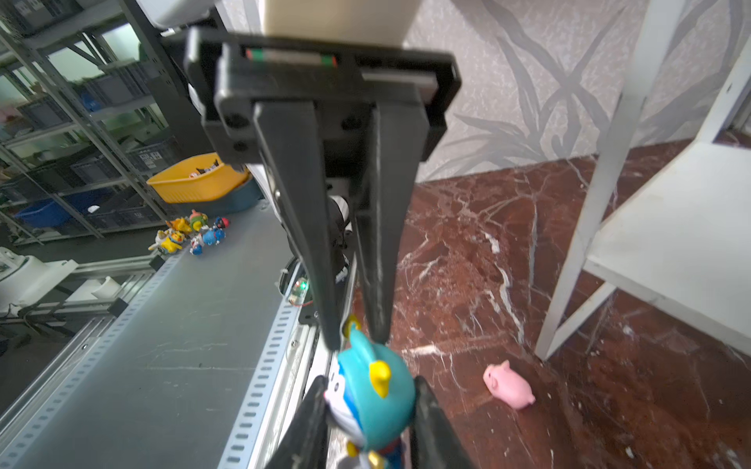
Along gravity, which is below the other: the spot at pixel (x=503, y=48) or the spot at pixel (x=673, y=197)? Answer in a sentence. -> Of the spot at pixel (x=503, y=48) and the spot at pixel (x=673, y=197), the spot at pixel (x=673, y=197) is lower.
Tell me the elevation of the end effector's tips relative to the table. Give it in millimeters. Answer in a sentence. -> The tool tip's height over the table is 246 millimetres.
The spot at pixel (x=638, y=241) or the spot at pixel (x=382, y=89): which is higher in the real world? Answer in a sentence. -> The one that's higher is the spot at pixel (x=382, y=89).
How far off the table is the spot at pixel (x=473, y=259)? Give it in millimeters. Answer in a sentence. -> Relative to the table, the height of the spot at pixel (x=473, y=259) is 0 millimetres.
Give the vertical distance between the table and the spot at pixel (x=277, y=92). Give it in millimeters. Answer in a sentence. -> Measured up from the table, the spot at pixel (x=277, y=92) is at 327 millimetres.
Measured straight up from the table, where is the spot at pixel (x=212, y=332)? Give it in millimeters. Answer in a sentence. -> The spot at pixel (x=212, y=332) is 0 millimetres above the table.
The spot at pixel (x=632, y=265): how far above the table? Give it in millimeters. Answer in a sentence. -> Relative to the table, the height of the spot at pixel (x=632, y=265) is 164 millimetres.
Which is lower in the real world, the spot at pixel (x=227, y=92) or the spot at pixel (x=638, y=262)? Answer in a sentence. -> Of the spot at pixel (x=227, y=92) and the spot at pixel (x=638, y=262), the spot at pixel (x=638, y=262) is lower.
